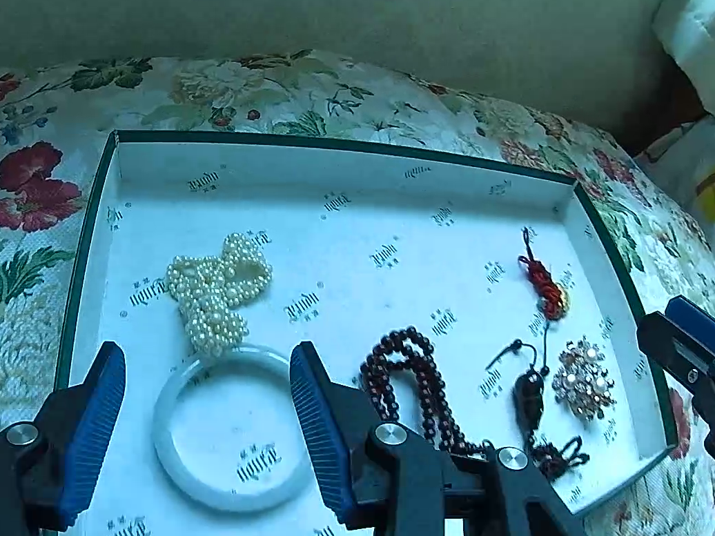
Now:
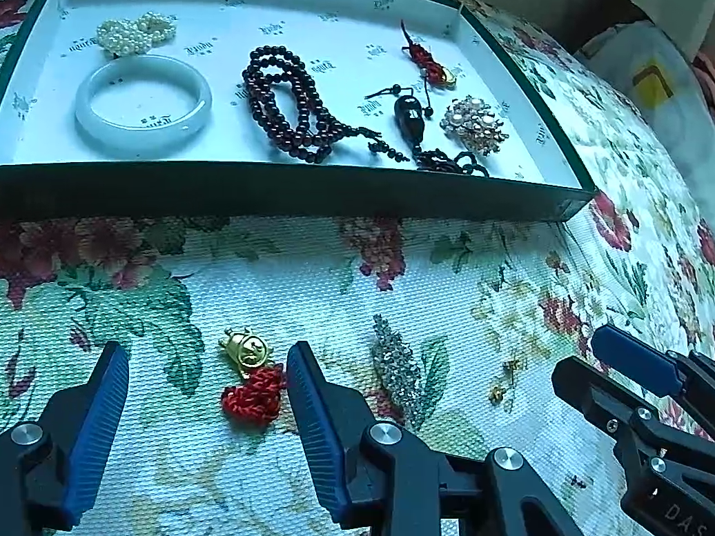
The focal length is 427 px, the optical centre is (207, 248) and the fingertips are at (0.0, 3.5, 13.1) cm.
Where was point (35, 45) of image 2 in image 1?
[90, 300]
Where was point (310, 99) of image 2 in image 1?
[435, 401]
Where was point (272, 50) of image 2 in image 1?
[400, 334]
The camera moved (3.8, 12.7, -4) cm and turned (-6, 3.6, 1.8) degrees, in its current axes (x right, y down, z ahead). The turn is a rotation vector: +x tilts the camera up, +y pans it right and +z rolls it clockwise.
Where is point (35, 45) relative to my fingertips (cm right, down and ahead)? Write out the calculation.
In image 1: (90, 300)
Lens distortion: too large to triangulate
Depth ~ 20.7 cm
Right of the camera ~ -9.7 cm
Down from the camera ~ -11.5 cm
From the fingertips = (right, down, depth) - fingertips = (-9.7, -11.5, 20.7) - (0.0, 3.5, 13.1) = (-9.7, -15.0, 7.6) cm
Between the fingers? no
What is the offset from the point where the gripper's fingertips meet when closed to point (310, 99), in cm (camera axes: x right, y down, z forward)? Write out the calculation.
In image 1: (435, 401)
Lens distortion: too large to triangulate
Depth ~ 20.7 cm
Right of the camera ~ 5.3 cm
Down from the camera ~ -7.7 cm
From the fingertips = (right, down, depth) - fingertips = (5.3, -7.7, 20.7) - (0.0, 3.5, 13.1) = (5.3, -11.2, 7.6) cm
Between the fingers? no
